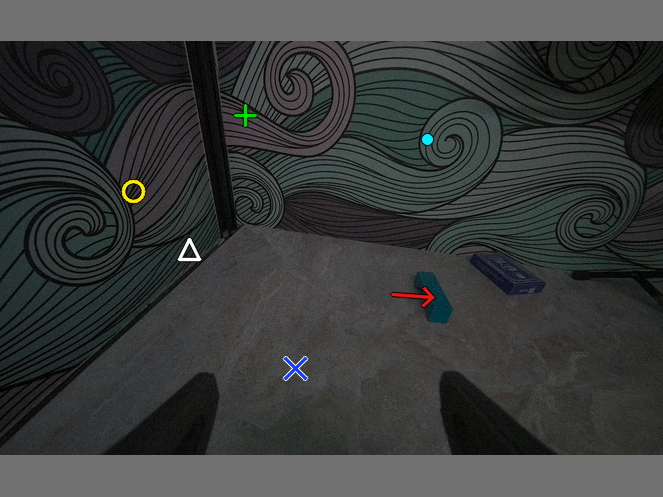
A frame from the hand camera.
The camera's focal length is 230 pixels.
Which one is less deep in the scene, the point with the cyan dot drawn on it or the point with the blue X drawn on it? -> The point with the blue X drawn on it.
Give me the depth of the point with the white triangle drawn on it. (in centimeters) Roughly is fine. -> Around 43 centimetres.
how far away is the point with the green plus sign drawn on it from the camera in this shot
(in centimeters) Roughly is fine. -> Around 44 centimetres.
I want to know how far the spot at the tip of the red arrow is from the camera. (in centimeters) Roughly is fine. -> Around 31 centimetres.
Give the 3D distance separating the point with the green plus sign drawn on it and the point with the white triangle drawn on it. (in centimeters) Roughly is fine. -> Around 26 centimetres.
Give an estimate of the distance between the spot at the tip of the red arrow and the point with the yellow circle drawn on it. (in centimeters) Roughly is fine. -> Around 42 centimetres.
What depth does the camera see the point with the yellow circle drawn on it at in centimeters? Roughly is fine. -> Around 31 centimetres.
